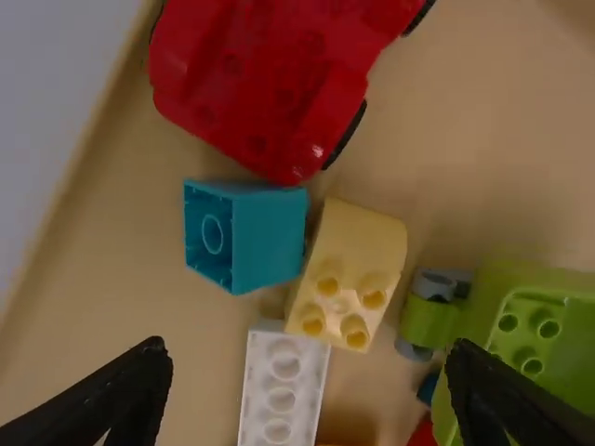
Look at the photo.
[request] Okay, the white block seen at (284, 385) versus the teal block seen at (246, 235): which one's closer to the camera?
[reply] The teal block
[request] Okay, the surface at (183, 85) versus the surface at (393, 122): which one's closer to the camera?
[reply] The surface at (183, 85)
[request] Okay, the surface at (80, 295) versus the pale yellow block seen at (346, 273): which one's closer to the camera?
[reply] The pale yellow block seen at (346, 273)
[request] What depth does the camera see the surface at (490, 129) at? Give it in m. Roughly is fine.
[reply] About 0.13 m
